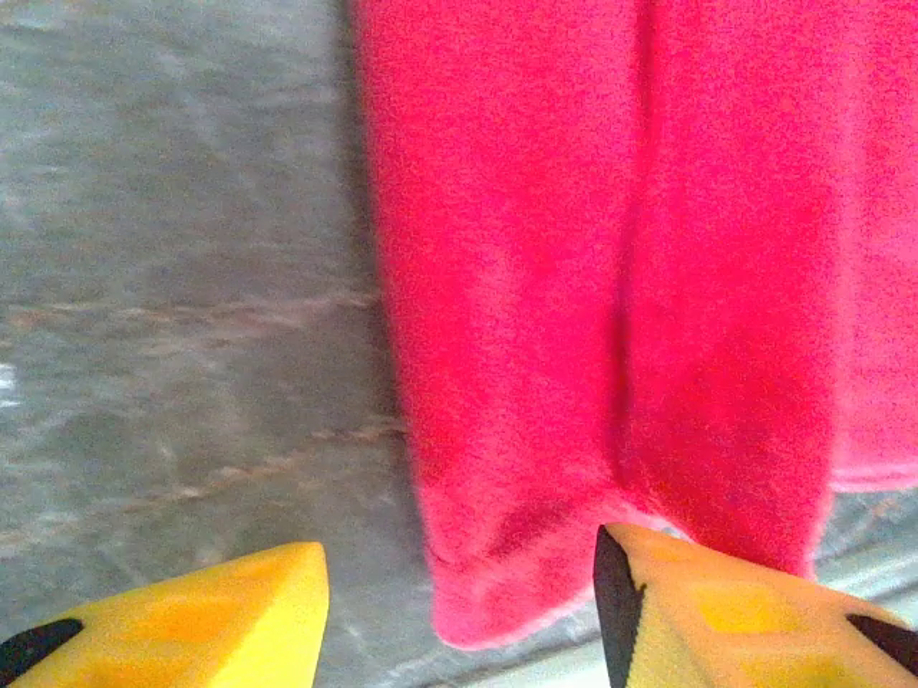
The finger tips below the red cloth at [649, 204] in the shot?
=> Yes.
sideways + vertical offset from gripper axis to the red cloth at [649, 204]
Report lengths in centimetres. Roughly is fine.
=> Right: 3 centimeters, up: 5 centimeters.
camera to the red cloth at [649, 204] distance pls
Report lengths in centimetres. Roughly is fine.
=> About 9 centimeters.
